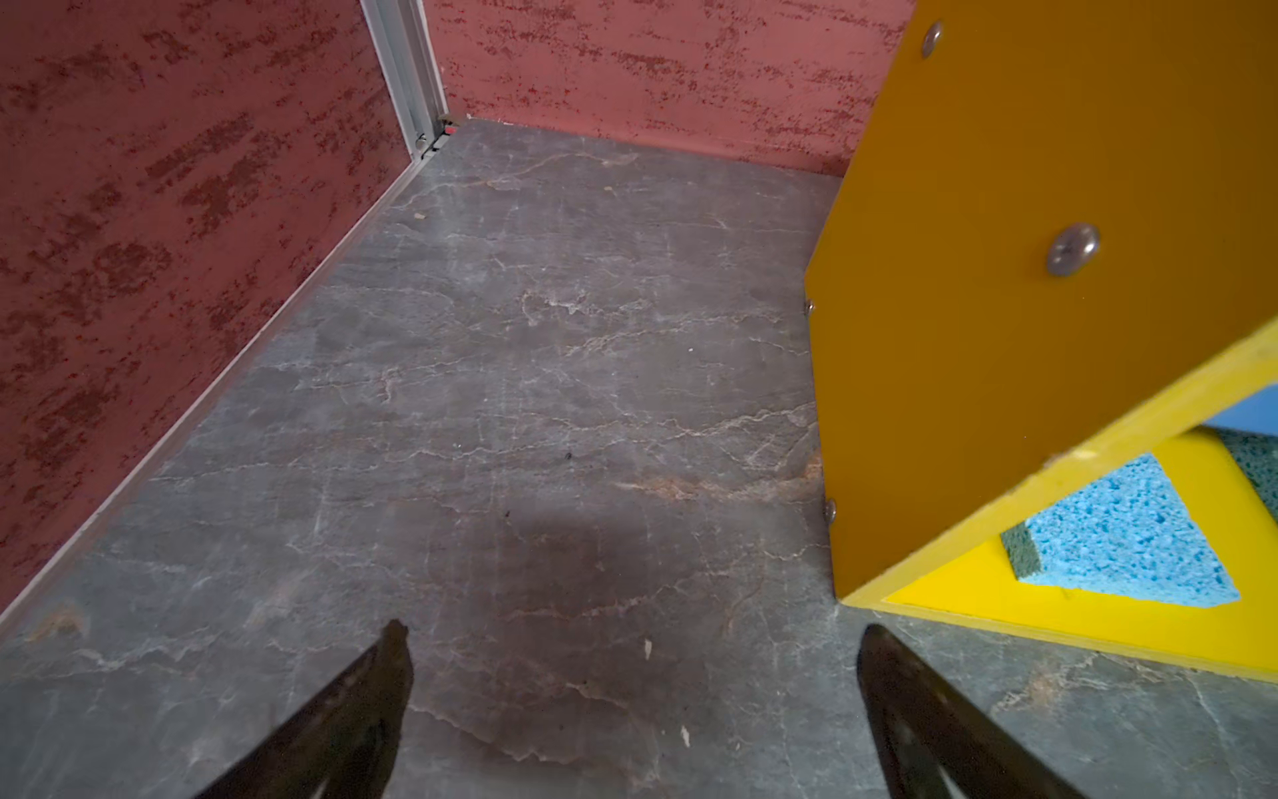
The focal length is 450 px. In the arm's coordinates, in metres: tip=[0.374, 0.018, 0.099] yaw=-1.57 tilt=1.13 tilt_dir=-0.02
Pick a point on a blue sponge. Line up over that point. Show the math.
Blue sponge: pixel (1115, 539)
Spot straight below the gripper: (616, 708)
Offset right in the image ≈ 0.203 m
Offset up in the image ≈ 0.051 m
Image right, in the arm's axes = (cos(yaw), sin(yaw)) = (cos(-1.57), sin(-1.57)) = (0.001, -1.000)
Image up, in the arm's axes = (-sin(yaw), cos(yaw)) = (1.000, 0.001)
Move = offset right × image right + offset up × image up = 0.203 × (0.001, -1.000) + 0.051 × (1.000, 0.001) = (0.051, -0.203) m
New position = tip + move = (0.374, 0.018) + (0.051, -0.203) = (0.425, -0.185) m
Distance to move = √(0.051² + (-0.203)²) = 0.209 m
Lined up before moving (within 0.02 m)? 0.209 ≥ 0.02, so no
